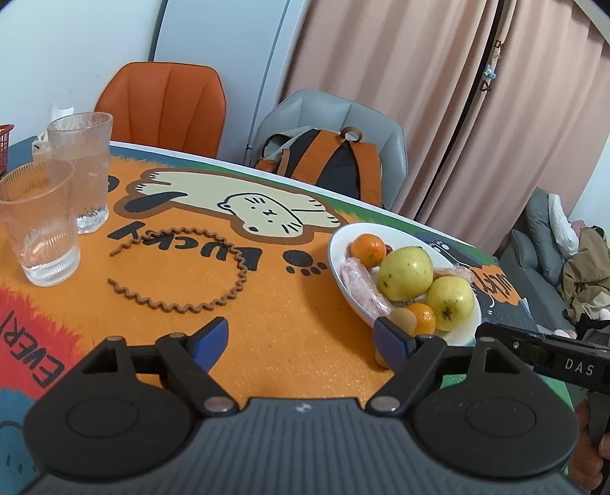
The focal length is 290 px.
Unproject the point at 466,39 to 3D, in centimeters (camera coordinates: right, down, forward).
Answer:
(88.7, -115.4, 100.0)

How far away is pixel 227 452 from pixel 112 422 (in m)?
0.028

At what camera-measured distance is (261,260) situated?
0.314 m

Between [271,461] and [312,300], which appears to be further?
[312,300]

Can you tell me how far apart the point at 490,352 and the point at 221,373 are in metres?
0.182

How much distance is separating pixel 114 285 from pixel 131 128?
84.7 centimetres

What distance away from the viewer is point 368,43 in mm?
1139

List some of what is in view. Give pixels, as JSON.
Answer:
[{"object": "wavy brown ring", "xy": [183, 266]}]

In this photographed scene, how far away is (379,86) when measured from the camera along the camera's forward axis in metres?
1.266

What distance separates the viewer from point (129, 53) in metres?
0.688

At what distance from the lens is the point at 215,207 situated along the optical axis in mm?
373

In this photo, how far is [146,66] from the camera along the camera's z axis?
0.740m

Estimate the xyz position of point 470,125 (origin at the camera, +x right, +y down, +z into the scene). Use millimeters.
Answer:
(960, -730, 1286)

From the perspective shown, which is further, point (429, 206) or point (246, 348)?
point (429, 206)

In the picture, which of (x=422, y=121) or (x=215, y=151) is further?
(x=422, y=121)

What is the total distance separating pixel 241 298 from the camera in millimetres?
262

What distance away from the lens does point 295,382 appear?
0.684 feet

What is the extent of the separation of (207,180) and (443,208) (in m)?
1.584
